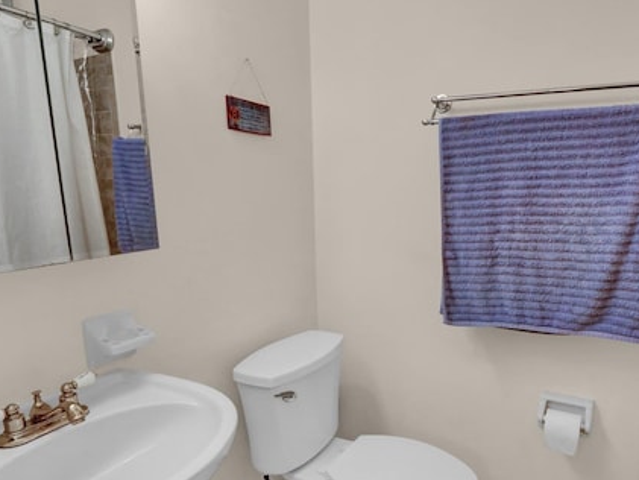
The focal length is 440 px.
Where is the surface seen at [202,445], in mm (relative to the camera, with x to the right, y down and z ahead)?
(-231, 418, 910)

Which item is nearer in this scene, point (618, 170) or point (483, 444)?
point (618, 170)

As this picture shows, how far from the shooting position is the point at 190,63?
4.28ft

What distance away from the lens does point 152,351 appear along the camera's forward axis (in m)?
1.23

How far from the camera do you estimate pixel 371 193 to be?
1.64 meters

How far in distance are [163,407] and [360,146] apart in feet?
3.50

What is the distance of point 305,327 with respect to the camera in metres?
1.76

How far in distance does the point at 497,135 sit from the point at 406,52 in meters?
0.47

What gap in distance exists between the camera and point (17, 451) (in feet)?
2.87

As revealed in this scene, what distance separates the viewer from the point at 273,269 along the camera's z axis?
1.60 metres

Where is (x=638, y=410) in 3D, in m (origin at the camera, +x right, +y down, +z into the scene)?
(0.99, 0.53, 1.23)

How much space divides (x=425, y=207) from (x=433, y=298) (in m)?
0.33

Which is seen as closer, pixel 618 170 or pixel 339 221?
pixel 618 170

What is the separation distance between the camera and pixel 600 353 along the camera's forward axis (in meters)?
1.27

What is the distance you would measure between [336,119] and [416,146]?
0.34 meters

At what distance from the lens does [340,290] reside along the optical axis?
5.78 feet

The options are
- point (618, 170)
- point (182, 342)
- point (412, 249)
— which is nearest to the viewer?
point (618, 170)

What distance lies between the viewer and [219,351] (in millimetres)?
1413

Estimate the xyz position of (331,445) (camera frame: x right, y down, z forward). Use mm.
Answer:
(47, 725, 1520)

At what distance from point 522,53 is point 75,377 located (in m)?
1.48

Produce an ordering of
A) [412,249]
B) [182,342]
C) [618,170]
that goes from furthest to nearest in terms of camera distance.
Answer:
[412,249]
[182,342]
[618,170]

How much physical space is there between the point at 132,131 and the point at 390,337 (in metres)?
1.08
